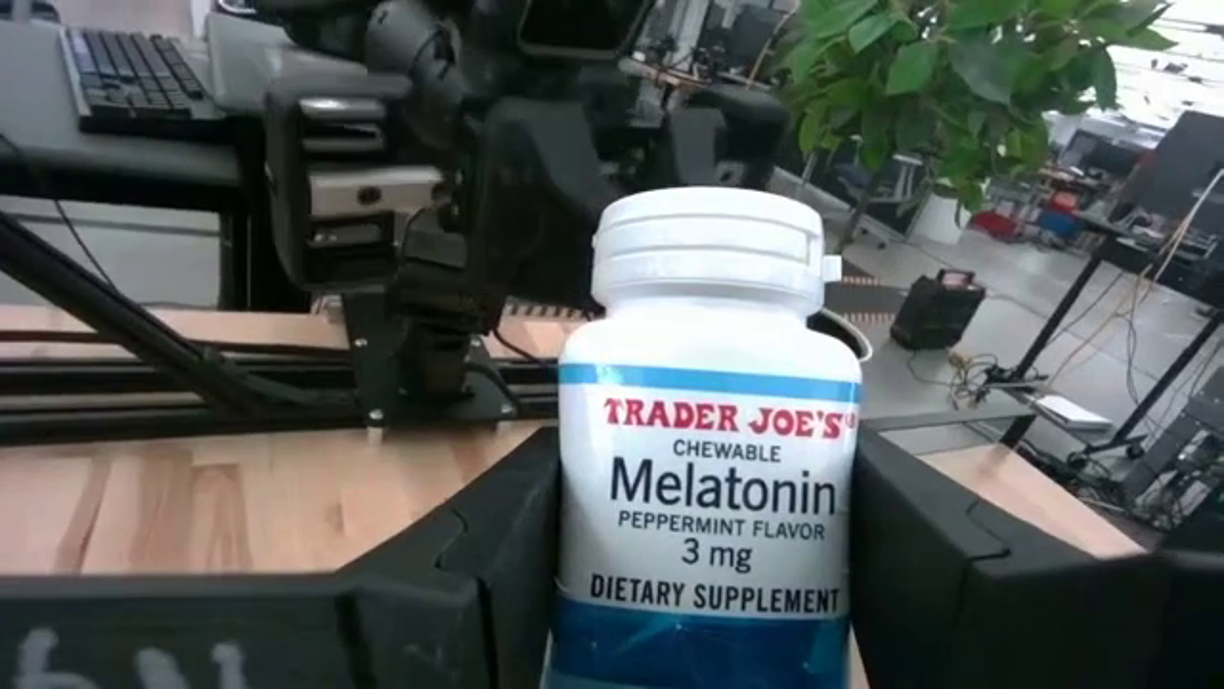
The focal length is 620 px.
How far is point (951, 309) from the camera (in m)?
2.282
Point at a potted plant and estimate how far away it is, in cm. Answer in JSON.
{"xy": [932, 77], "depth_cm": 33.4}
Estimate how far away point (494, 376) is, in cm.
56.1
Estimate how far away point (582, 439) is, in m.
0.087
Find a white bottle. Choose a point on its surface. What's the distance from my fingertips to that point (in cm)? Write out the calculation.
Where the fingertips would meet: pixel (680, 454), depth ≈ 10.9 cm
White bottle: pixel (712, 391), depth ≈ 8.3 cm
Ahead = object depth − fingertip depth = 8.3 − 10.9 = -2.6 cm
Right of the fingertips ≈ 0.2 cm
Down from the fingertips ≈ -1.3 cm
Distance = √(ahead² + right² + down²) = √((-2.6)² + 0.2² + (-1.3)²) = 2.9 cm
